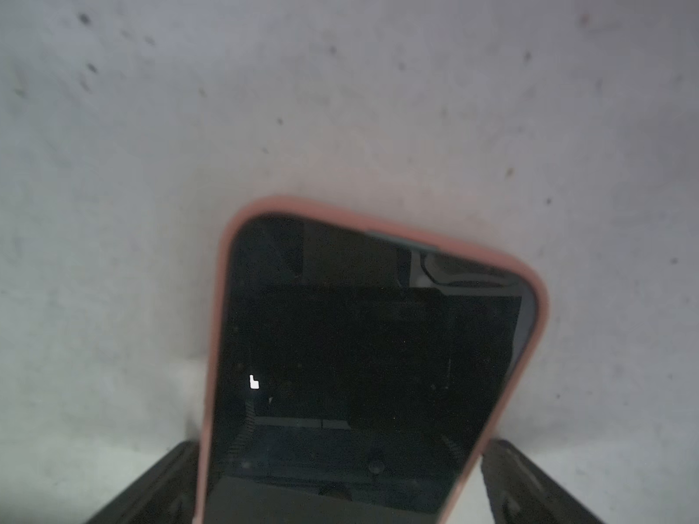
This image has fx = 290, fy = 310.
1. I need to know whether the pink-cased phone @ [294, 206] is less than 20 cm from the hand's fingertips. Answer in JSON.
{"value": true}
